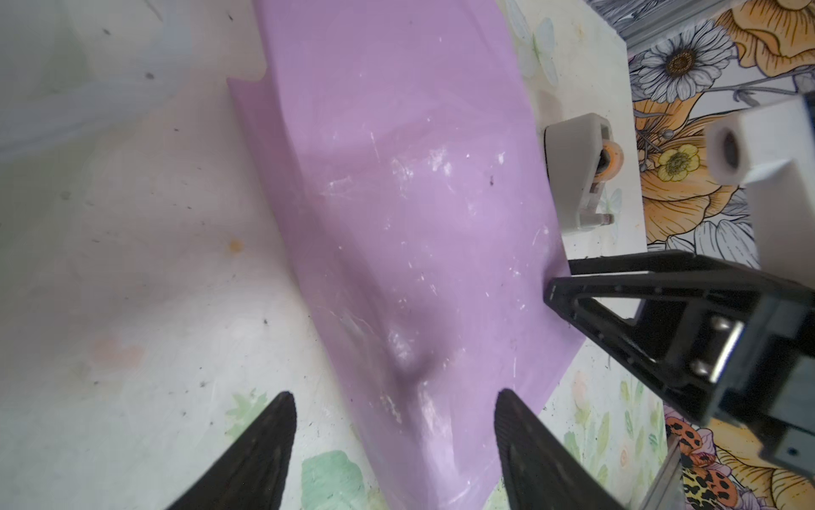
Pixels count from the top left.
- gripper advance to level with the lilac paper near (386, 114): 4.4 centimetres
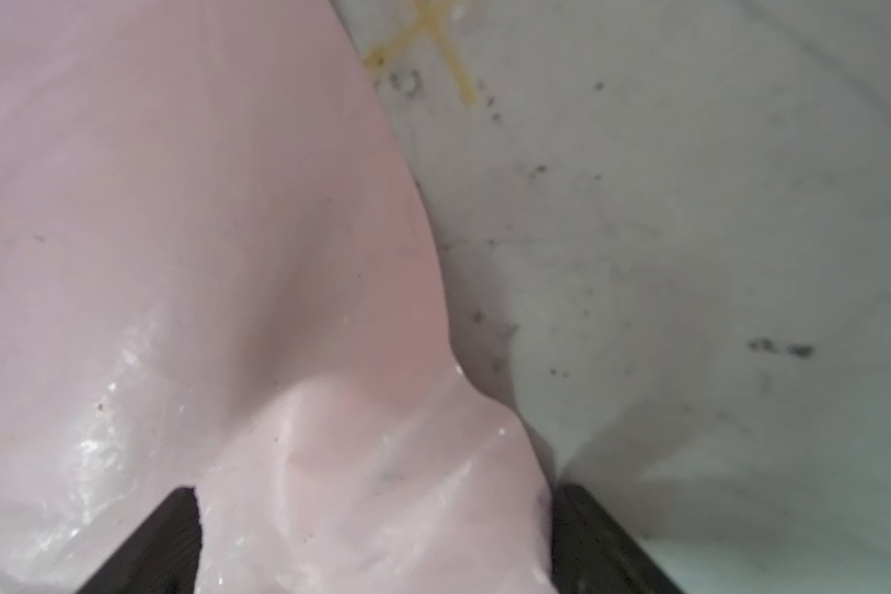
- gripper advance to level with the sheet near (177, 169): 3.5 centimetres
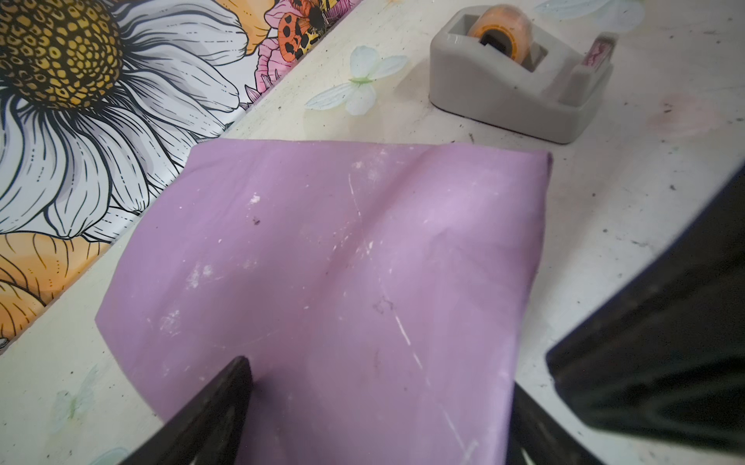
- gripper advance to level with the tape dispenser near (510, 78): 13.6 centimetres
